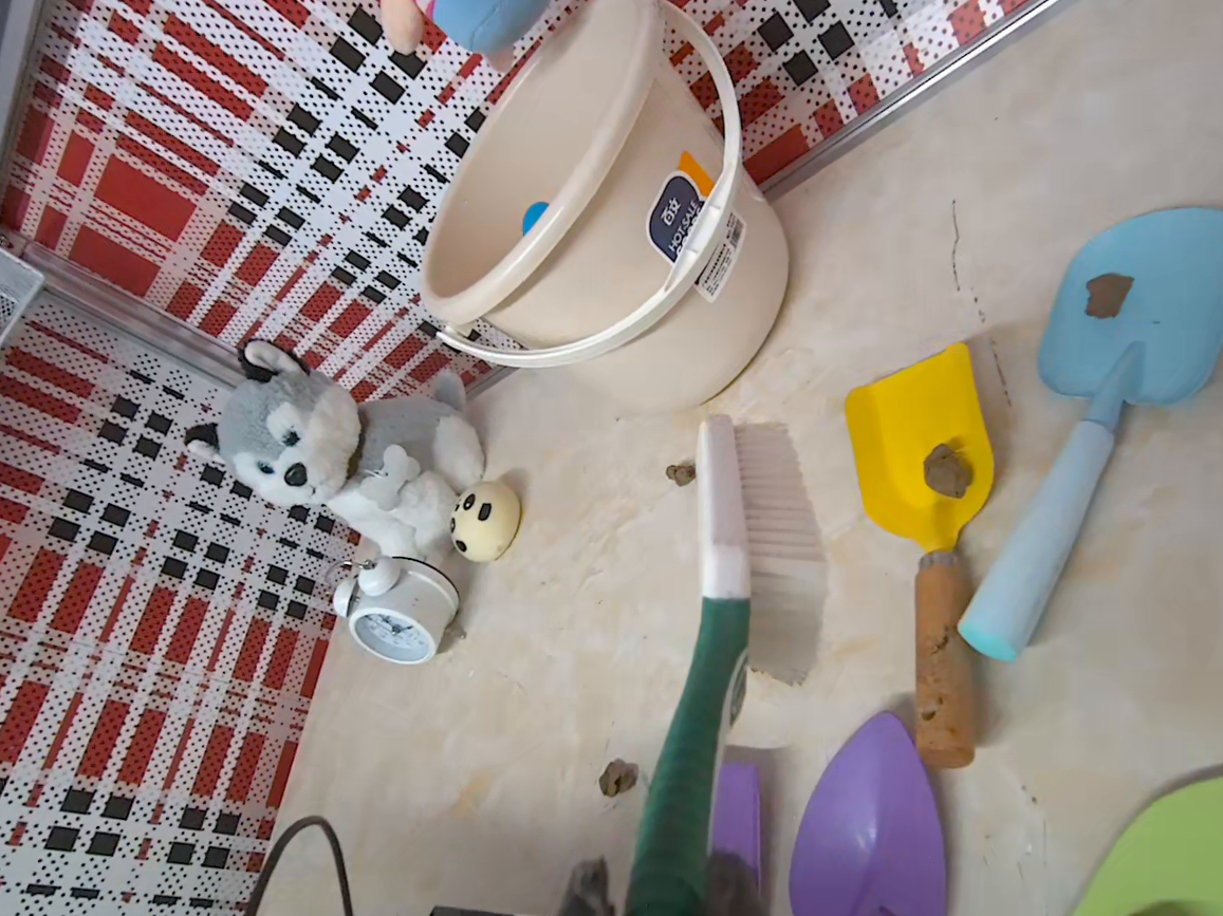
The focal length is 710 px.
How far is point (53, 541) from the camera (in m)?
0.70
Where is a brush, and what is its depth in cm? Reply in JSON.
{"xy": [762, 543], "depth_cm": 15.9}
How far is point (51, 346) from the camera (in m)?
0.74
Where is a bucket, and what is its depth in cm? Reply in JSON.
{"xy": [607, 240], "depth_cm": 38.1}
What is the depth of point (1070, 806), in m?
0.27
